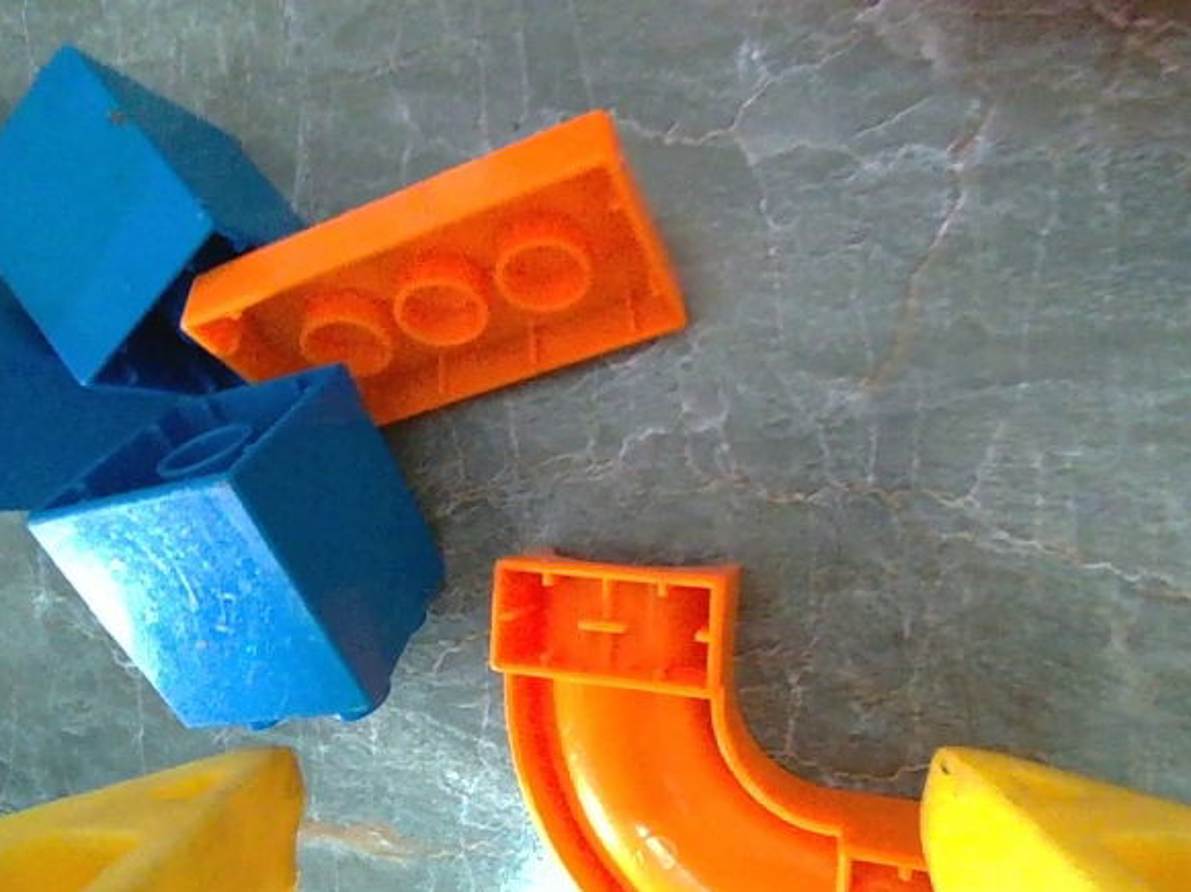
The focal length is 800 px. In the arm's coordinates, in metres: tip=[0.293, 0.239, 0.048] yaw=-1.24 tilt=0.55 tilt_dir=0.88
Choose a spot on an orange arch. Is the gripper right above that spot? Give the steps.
Orange arch: at (636, 790)
Going straight down, the gripper lands at: (653, 741)
Gap right in the picture ≈ -0.003 m
Gap up in the picture ≈ -0.008 m
Picture right, in the arm's axes = (cos(yaw), sin(yaw)) = (cos(-1.24), sin(-1.24)) = (0.325, -0.946)
Picture up, in the arm's axes = (-sin(yaw), cos(yaw)) = (0.946, 0.325)
Move = gap right × picture right + gap up × picture up = -0.003 × (0.325, -0.946) + (-0.008) × (0.946, 0.325) = (-0.009, 0.000) m
New position = tip + move = (0.293, 0.239) + (-0.009, 0.000) = (0.284, 0.239) m
Distance to move = √((-0.009)² + 0.000²) = 0.009 m
Lined up (within 0.02 m)? 0.009 < 0.02, so yes
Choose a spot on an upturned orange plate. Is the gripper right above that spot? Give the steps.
Upturned orange plate: at (439, 277)
Going straight down, the gripper lands at: (653, 741)
Gap right in the picture ≈ -0.026 m
Gap up in the picture ≈ 0.063 m
Picture right, in the arm's axes = (cos(yaw), sin(yaw)) = (cos(-1.24), sin(-1.24)) = (0.325, -0.946)
Picture up, in the arm's axes = (-sin(yaw), cos(yaw)) = (0.946, 0.325)
Move = gap right × picture right + gap up × picture up = -0.026 × (0.325, -0.946) + 0.063 × (0.946, 0.325) = (0.051, 0.045) m
New position = tip + move = (0.293, 0.239) + (0.051, 0.045) = (0.344, 0.284) m
Distance to move = √(0.051² + 0.045²) = 0.068 m
Lined up (within 0.02 m)? 0.068 ≥ 0.02, so no
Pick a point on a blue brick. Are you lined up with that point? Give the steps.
Blue brick: at (234, 544)
Going straight down, the gripper lands at: (653, 741)
Gap right in the picture ≈ -0.043 m
Gap up in the picture ≈ 0.029 m
Picture right, in the arm's axes = (cos(yaw), sin(yaw)) = (cos(-1.24), sin(-1.24)) = (0.325, -0.946)
Picture up, in the arm's axes = (-sin(yaw), cos(yaw)) = (0.946, 0.325)
Move = gap right × picture right + gap up × picture up = -0.043 × (0.325, -0.946) + 0.029 × (0.946, 0.325) = (0.013, 0.050) m
New position = tip + move = (0.293, 0.239) + (0.013, 0.050) = (0.306, 0.289) m
Distance to move = √(0.013² + 0.050²) = 0.052 m
Lined up (within 0.02 m)? 0.052 ≥ 0.02, so no
